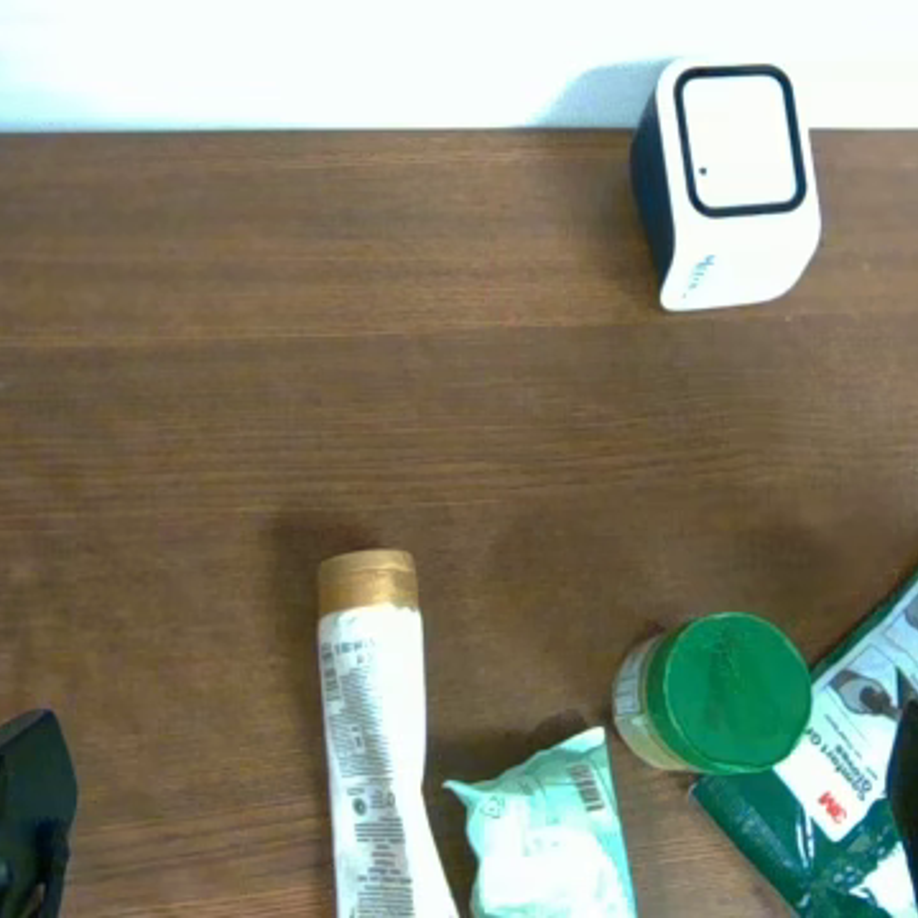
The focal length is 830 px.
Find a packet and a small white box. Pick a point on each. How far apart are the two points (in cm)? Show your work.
Packet: pixel (544, 814), depth ≈ 36.6 cm
Small white box: pixel (725, 187), depth ≈ 46.1 cm
Gap in the image plane ≈ 32.8 cm
Depth gap = 46.1 - 36.6 = 9.5 cm
Total distance = sqrt(gap in the image plane^2 + depth gap^2) = sqrt(32.8^2 + 9.5^2) = 34.1 cm
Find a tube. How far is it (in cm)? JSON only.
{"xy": [391, 875], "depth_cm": 35.0}
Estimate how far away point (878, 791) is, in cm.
41.2
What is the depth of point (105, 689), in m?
0.396
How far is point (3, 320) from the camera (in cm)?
45.5
